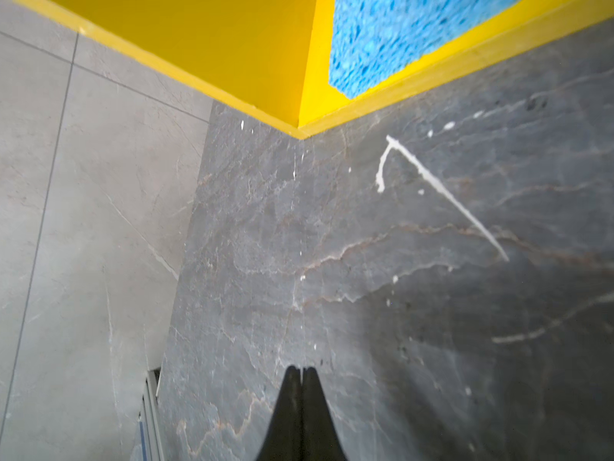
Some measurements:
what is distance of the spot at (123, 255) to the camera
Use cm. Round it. 43 cm
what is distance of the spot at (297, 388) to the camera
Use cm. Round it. 8 cm
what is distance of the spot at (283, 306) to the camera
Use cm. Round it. 17 cm
